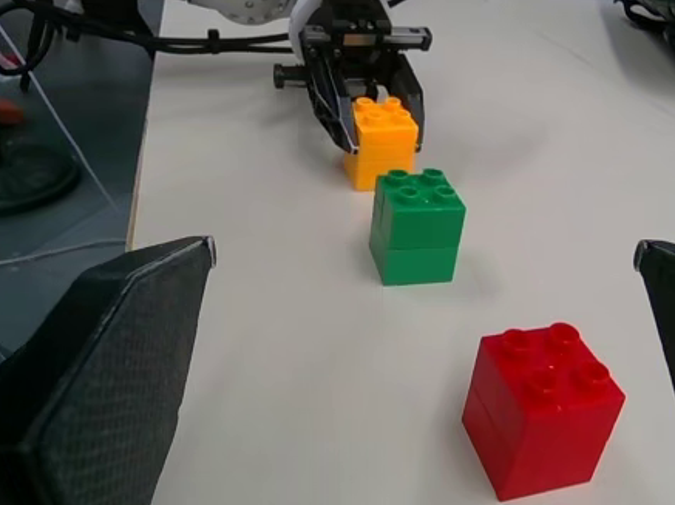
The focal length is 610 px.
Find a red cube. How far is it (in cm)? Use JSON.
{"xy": [542, 408], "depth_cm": 16.0}
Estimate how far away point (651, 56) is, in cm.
63.0
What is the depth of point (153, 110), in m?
0.375
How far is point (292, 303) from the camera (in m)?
0.242
